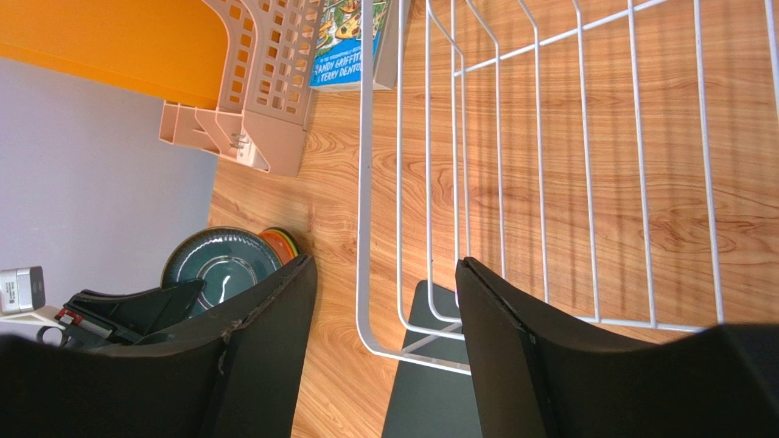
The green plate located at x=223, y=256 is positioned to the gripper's left.
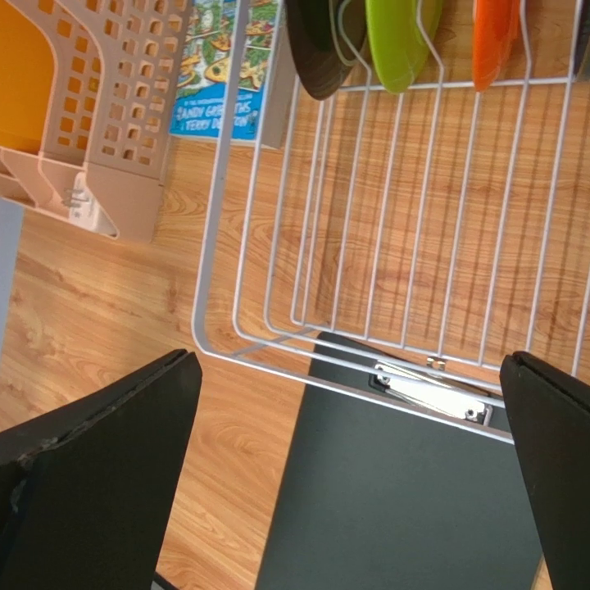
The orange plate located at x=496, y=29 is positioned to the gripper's right.
